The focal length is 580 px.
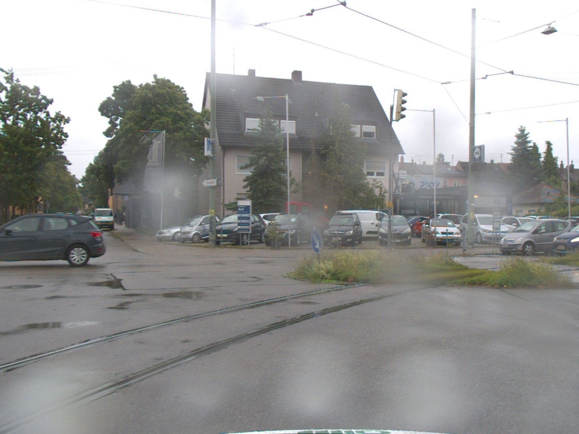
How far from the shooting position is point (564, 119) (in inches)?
1299

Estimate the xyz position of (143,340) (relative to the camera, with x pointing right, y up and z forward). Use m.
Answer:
(-1.78, -1.44, 7.23)

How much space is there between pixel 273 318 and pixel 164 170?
106 feet

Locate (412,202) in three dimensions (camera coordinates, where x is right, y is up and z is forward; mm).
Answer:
(10803, 1220, 50870)

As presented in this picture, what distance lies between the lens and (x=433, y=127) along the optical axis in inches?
1192

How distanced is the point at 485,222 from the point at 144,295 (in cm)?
2611

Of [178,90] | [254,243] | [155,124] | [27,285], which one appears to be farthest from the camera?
[178,90]

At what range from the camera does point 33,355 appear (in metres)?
6.40

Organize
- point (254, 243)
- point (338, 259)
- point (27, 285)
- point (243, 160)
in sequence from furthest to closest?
point (243, 160)
point (254, 243)
point (338, 259)
point (27, 285)

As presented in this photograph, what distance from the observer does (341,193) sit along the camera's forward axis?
45.9m

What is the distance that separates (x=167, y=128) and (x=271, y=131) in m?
7.41

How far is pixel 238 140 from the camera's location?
1853 inches

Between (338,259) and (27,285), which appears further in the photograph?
(338,259)

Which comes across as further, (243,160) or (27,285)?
(243,160)

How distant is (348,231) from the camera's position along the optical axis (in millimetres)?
29500

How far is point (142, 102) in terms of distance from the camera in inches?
1664

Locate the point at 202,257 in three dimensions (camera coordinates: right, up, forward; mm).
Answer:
(-3158, -1419, 21526)

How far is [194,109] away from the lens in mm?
47845

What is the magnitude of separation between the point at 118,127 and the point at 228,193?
34.3 ft

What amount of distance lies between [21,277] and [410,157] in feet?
52.9

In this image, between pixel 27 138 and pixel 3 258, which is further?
pixel 27 138

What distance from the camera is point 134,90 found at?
47688 mm

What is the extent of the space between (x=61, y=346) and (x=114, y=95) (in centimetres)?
4506
